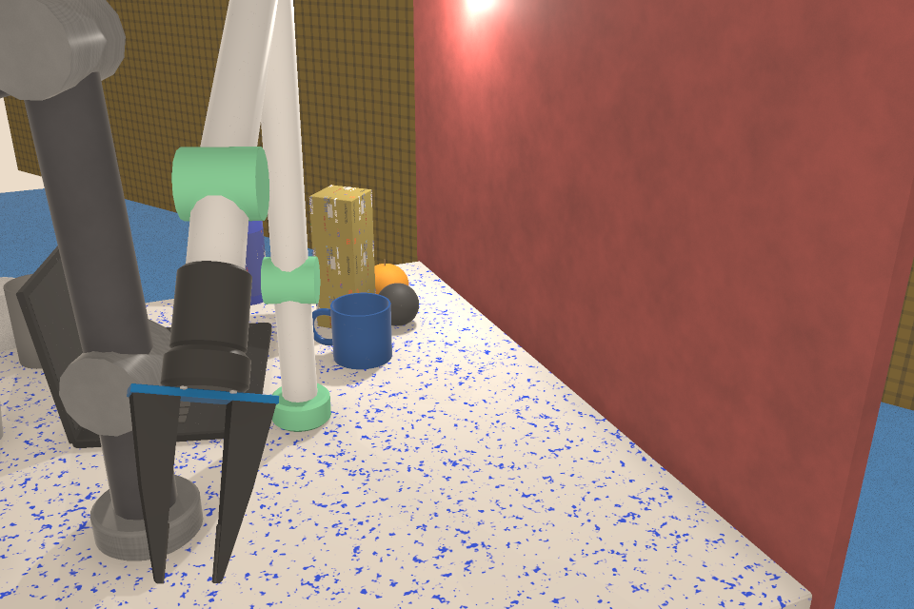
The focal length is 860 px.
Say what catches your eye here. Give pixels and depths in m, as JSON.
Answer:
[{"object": "ball", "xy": [401, 303], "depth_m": 1.304}]

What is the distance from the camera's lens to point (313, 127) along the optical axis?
13.262 ft

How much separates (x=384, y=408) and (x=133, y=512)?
14.01 inches

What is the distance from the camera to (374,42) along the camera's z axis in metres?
3.675

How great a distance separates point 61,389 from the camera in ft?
2.548

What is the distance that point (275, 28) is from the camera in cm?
90.0

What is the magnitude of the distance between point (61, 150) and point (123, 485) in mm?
324

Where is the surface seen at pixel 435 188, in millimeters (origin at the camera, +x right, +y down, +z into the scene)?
(-37, -198, 1481)

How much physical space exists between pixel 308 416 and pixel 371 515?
188 mm

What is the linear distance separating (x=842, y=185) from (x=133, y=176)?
4855 millimetres

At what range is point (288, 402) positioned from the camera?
1.053m

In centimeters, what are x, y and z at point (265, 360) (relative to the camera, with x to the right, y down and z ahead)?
(-26.8, 7.8, 121.0)

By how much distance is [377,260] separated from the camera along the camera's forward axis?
4.082m

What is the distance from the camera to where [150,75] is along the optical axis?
181.30 inches

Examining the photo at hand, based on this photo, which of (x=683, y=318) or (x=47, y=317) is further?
(x=47, y=317)

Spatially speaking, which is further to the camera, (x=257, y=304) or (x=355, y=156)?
(x=355, y=156)

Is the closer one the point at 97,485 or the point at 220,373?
the point at 220,373

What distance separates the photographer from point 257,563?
2.748 feet
